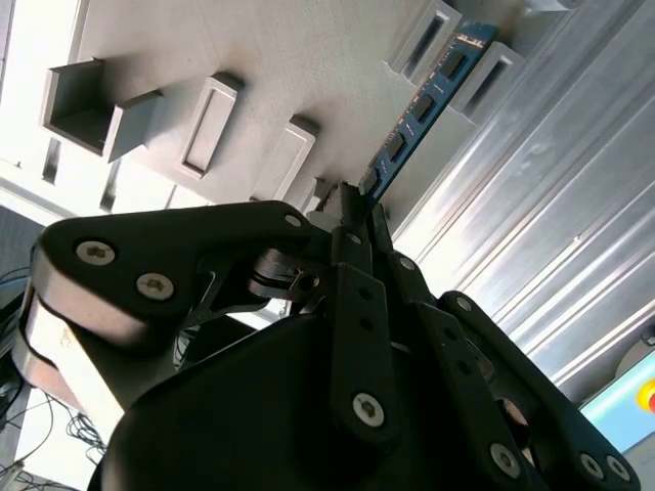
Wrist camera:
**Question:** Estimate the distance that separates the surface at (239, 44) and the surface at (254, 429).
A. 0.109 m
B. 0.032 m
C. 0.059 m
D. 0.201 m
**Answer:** D

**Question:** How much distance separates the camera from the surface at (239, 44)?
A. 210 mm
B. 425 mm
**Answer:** A

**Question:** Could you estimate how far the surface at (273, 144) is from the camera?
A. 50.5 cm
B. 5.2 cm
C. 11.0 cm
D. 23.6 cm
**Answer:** D

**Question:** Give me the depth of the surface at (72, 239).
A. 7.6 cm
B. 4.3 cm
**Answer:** A

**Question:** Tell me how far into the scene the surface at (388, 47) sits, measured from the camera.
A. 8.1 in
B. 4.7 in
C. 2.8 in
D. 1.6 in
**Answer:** A

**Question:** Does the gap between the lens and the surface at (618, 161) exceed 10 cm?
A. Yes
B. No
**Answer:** A

